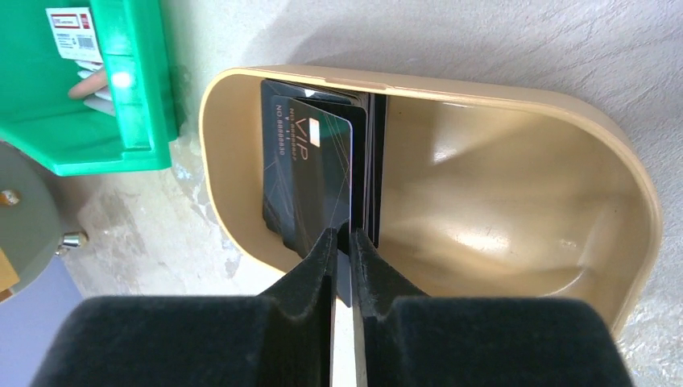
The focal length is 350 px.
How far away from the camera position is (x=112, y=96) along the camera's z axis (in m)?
0.216

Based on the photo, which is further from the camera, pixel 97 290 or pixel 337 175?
pixel 97 290

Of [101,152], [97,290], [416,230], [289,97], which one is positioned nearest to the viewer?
[289,97]

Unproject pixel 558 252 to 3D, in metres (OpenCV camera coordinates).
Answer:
(0.085, 0.022, 0.141)

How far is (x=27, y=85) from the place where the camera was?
0.288 meters

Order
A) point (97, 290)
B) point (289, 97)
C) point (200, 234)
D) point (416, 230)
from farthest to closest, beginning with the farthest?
point (97, 290)
point (200, 234)
point (416, 230)
point (289, 97)

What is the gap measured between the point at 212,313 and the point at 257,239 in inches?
6.76

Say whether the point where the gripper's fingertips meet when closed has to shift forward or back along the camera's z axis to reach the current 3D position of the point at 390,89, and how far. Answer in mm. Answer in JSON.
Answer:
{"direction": "back", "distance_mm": 36}

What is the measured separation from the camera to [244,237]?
0.651 ft

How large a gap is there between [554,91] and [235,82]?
13.4 centimetres

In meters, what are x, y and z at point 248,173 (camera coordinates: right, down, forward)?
(-0.058, -0.015, 0.203)

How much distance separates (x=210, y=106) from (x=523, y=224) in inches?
6.05

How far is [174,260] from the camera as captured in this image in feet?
1.175

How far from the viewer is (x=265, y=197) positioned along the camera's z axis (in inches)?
7.77

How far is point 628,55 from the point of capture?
0.112 m

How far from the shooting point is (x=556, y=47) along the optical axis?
0.121 metres

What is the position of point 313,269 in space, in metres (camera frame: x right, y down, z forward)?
(-0.010, 0.019, 0.097)

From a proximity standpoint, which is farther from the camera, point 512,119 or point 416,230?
point 416,230

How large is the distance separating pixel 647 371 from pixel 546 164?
97 millimetres

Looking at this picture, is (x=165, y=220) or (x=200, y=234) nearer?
(x=200, y=234)

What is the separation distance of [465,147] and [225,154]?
0.124 m

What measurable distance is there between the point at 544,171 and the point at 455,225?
0.045 meters

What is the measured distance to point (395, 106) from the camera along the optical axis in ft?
0.521

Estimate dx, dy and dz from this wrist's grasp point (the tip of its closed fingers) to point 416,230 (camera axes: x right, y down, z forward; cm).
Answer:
(3.6, 0.1, 2.5)

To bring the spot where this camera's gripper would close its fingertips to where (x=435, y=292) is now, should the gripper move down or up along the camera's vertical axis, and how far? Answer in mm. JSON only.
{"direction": "down", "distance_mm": 30}

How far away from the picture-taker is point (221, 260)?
0.989ft

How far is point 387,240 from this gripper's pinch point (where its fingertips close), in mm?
44
